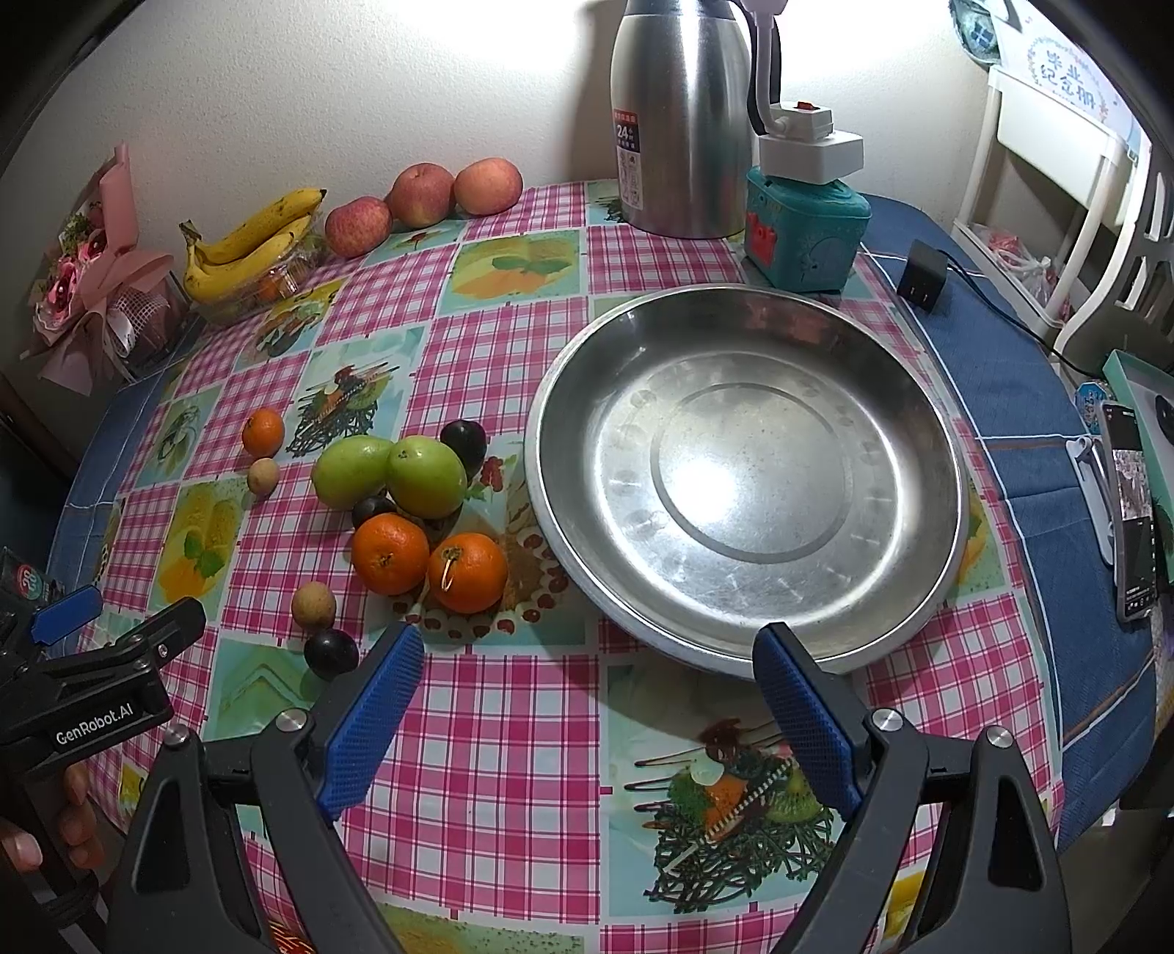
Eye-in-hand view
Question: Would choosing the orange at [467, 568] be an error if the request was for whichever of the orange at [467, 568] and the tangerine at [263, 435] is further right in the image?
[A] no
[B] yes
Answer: A

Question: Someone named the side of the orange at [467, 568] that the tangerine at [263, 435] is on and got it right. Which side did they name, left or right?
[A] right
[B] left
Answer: B

